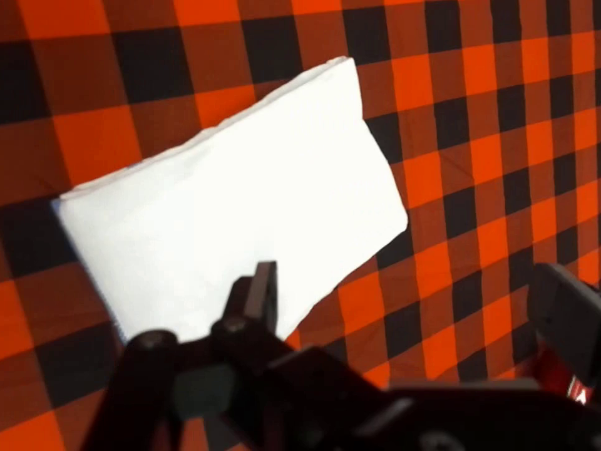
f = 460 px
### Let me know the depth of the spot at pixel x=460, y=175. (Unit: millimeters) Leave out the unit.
407

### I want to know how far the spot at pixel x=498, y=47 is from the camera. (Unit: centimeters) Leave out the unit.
41.3

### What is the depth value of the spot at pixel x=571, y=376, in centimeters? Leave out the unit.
45.0

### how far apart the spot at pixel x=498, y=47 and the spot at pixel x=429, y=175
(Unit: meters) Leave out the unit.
0.140

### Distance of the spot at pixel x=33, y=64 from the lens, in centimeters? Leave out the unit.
24.6

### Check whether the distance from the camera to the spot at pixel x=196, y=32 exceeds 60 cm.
Nope.

